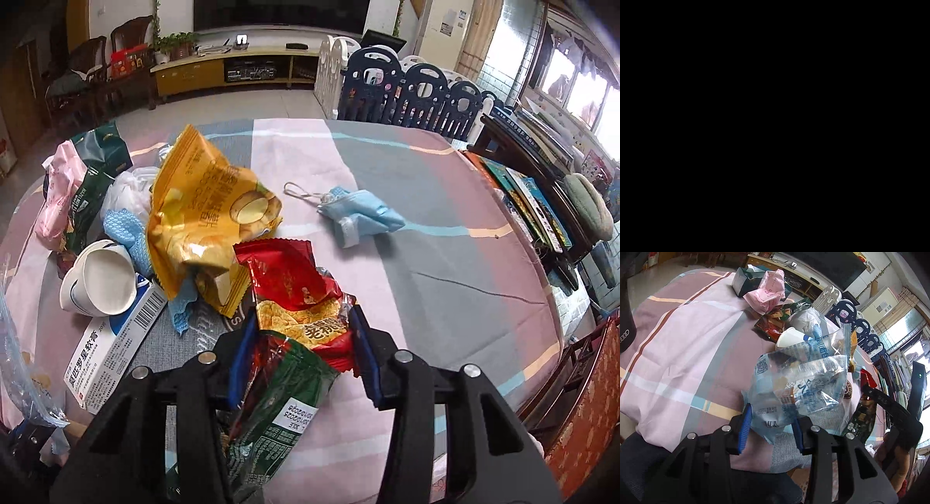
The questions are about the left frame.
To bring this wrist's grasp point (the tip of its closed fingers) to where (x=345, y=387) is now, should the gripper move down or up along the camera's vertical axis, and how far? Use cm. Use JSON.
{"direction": "down", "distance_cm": 6.6}

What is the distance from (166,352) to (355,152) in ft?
1.16

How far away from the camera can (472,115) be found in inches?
50.66

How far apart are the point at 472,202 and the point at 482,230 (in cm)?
6.2

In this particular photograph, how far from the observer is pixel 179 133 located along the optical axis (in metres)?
0.34

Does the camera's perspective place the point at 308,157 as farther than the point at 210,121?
No

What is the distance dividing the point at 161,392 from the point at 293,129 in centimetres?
40.3

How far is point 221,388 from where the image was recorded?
6.0 cm

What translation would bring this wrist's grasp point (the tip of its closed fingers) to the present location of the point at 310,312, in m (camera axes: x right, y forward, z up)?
(0.001, -0.013, 0.006)

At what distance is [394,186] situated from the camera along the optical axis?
0.30 meters

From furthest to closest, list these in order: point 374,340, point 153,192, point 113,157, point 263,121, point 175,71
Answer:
1. point 175,71
2. point 263,121
3. point 113,157
4. point 153,192
5. point 374,340

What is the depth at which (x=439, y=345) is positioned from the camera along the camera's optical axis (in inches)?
7.13

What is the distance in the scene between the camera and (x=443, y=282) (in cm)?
22.1

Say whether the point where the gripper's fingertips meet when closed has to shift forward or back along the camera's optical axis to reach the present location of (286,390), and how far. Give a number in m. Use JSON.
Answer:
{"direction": "back", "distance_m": 0.041}

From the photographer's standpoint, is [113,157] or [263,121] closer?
[113,157]

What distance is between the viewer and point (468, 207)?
305 millimetres

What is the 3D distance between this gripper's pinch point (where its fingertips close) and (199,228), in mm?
96

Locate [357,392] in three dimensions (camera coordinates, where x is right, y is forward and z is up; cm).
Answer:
(3.8, 15.6, -10.7)

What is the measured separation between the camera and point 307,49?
1612 mm

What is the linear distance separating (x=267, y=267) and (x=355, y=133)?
359 mm

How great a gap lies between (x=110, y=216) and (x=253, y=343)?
0.18 metres

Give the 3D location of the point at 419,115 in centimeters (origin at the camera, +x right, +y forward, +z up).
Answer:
(77.8, 131.8, 94.3)

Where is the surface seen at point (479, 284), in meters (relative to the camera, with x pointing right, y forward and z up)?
(0.201, 0.224, -0.038)

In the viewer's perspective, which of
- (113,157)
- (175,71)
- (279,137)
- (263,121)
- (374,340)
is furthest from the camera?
(175,71)

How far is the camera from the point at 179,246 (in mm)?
135

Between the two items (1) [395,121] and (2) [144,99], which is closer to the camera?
(1) [395,121]

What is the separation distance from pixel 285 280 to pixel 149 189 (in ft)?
0.60
